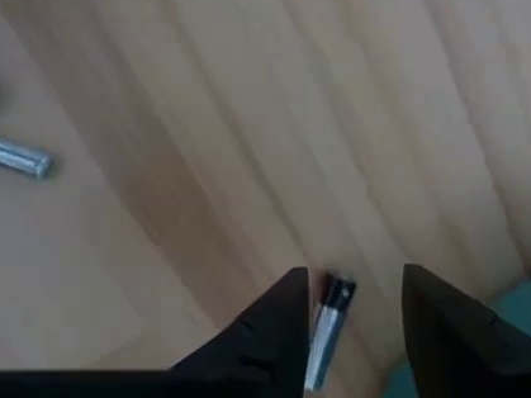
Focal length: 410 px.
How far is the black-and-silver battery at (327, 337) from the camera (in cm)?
17.9
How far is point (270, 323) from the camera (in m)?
0.073
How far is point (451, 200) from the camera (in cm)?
18.5
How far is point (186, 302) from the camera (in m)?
0.166
